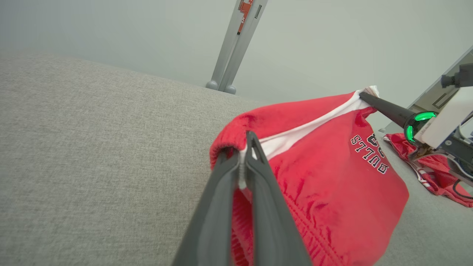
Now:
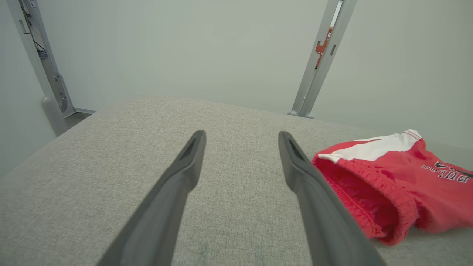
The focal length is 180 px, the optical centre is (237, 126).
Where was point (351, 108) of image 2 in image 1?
[272, 82]
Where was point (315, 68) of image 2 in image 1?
[238, 33]
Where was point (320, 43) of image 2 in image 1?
[245, 1]
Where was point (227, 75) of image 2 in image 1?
[124, 24]
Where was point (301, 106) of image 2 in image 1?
[222, 75]
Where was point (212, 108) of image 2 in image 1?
[64, 68]
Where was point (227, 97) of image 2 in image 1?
[126, 56]
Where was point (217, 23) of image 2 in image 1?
out of view
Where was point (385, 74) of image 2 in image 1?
[306, 49]
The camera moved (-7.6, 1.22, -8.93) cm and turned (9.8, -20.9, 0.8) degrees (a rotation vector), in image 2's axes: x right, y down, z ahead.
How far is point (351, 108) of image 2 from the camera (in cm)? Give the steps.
In image 1: (272, 82)
Lens distortion: small
With the camera's turn undone = (272, 82) rotated by (-9.8, 20.9, -0.8) degrees = (346, 109)
Shift in x = 346 - 351 = -5 px, too small to triangulate
Estimated depth ≈ 68.6 cm
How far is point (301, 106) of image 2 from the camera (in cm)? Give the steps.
In image 1: (222, 75)
Lens distortion: small
With the camera's turn undone = (222, 75) rotated by (-9.8, 20.9, -0.8) degrees = (288, 106)
Shift in x = 288 - 301 = -13 px
Pixels from centre = 288 - 237 = 51 px
Depth = (focal length × move right - pixels from centre × move ahead) / shift = (180 × (-7.6) - 51 × (-8.93)) / (-13) = (-1368 - (-455.43)) / (-13) = -912.57 / (-13) = 70.2 cm
